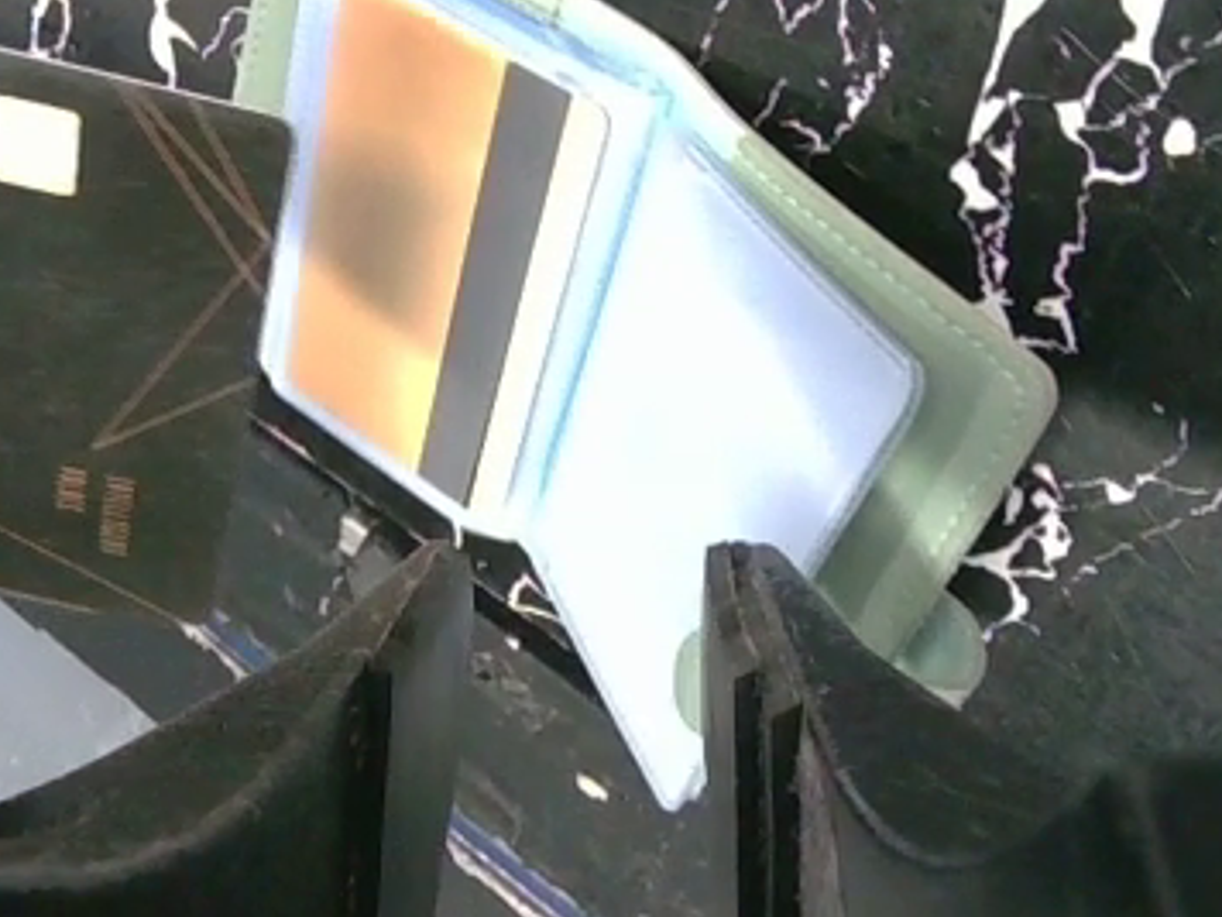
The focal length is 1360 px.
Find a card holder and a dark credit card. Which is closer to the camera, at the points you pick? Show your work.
Card holder: pixel (561, 297), depth ≈ 21.9 cm
Dark credit card: pixel (32, 331), depth ≈ 16.3 cm
Depths: 16.3 < 21.9
Closer to the camera: dark credit card
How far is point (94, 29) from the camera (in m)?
0.28
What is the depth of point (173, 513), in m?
0.18
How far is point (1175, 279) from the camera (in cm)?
17.6
